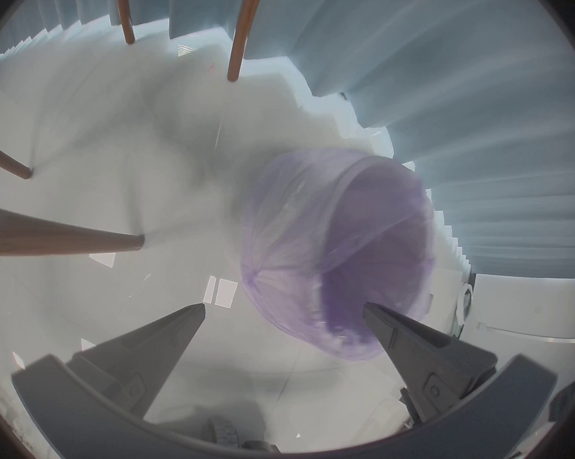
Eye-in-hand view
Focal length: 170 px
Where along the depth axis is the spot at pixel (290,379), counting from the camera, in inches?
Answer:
around 15.4 in
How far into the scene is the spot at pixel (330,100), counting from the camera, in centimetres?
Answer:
around 42.7 cm
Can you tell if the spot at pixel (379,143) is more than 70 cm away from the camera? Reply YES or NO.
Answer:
NO
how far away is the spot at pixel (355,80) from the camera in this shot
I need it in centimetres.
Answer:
around 33.5 cm
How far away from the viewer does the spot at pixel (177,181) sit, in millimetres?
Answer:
around 282 mm
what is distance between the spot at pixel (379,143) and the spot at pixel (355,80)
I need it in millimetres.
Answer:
around 253 mm
